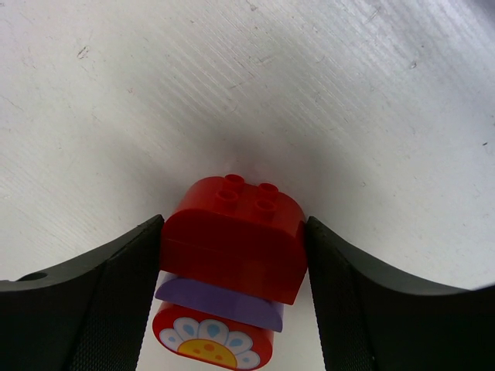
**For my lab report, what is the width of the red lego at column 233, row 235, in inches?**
About 2 in across.

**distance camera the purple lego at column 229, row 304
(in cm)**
The depth is 14 cm.

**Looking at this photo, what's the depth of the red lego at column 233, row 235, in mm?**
It's 122 mm away.

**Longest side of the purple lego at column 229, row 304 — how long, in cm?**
I make the purple lego at column 229, row 304 about 6 cm.

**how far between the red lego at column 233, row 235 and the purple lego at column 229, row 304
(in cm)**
Somewhere around 4 cm.

